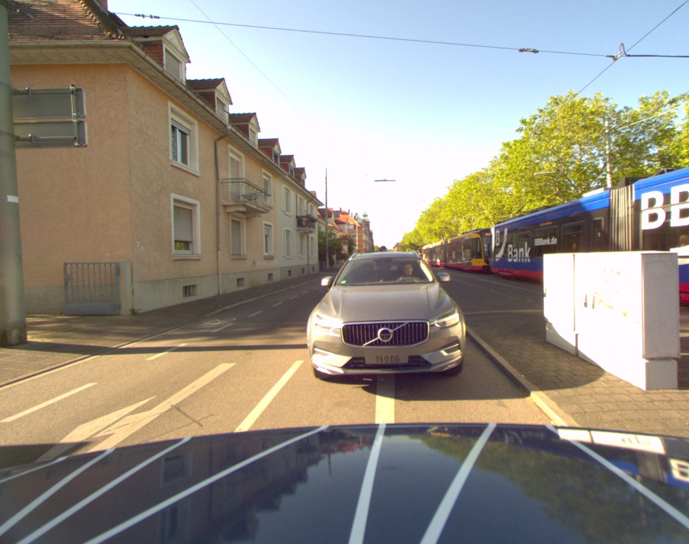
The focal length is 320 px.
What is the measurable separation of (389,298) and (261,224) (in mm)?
16495

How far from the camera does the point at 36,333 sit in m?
8.49

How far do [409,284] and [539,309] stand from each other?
17.2 feet

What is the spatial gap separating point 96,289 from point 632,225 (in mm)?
14957

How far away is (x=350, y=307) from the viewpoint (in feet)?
13.6

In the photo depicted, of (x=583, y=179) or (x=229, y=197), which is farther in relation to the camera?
(x=583, y=179)

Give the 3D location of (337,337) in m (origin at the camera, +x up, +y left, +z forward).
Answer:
(-0.69, 0.05, 3.47)

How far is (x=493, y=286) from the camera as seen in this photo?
1504 centimetres

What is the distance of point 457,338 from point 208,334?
654cm

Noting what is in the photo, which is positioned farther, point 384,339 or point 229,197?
point 229,197

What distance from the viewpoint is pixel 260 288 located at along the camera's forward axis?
18.9 meters

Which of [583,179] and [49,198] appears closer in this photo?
[49,198]

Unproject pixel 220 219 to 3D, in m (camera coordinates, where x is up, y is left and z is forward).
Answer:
(2.34, 5.33, 15.00)

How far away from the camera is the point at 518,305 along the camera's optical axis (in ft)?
30.5

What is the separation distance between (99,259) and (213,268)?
4580 millimetres

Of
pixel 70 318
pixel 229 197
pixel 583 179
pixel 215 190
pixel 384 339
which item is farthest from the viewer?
pixel 583 179

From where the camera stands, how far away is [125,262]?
10106 millimetres

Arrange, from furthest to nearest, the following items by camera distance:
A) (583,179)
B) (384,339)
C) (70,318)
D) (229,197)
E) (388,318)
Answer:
(583,179), (229,197), (70,318), (388,318), (384,339)

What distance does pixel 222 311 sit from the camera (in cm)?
1120

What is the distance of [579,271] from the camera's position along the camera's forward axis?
388 cm

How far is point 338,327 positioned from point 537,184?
3296 centimetres

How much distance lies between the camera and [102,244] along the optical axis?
1015cm

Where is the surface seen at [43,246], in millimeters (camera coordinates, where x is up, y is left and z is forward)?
(741, 8412, 10339)
